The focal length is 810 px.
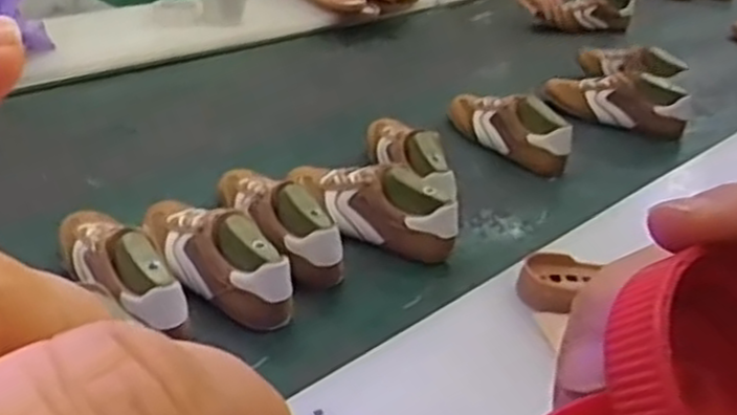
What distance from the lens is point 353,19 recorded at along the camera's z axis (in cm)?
189.8

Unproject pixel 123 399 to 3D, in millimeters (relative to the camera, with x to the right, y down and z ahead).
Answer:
(-20, 16, 66)

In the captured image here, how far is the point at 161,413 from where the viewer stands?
0.068 meters

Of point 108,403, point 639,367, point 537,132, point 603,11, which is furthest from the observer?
point 603,11

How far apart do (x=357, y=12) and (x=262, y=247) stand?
1151 millimetres

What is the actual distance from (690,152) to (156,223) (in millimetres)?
1091

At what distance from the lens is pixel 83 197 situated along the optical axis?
116.6cm

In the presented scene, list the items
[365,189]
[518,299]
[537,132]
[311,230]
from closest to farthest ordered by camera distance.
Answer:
[518,299], [311,230], [365,189], [537,132]

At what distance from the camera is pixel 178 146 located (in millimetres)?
1234

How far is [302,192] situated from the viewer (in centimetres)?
97.8

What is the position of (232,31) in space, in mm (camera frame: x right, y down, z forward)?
(-293, -379, 1732)

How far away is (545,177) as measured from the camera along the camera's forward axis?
4.482 ft

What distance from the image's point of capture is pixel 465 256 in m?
1.059

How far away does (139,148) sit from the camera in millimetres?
1216

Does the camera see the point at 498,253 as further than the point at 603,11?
No

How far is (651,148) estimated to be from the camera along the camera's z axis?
4.961ft

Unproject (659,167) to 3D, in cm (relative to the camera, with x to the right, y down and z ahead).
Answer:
(54.0, -7.5, 151.5)

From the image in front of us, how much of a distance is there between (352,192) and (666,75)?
76.2 centimetres

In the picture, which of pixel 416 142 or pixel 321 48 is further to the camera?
pixel 321 48

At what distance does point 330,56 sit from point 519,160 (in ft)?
2.212

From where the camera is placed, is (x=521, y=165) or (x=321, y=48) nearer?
(x=521, y=165)

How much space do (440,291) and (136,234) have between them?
0.359m

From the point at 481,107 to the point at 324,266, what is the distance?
571mm
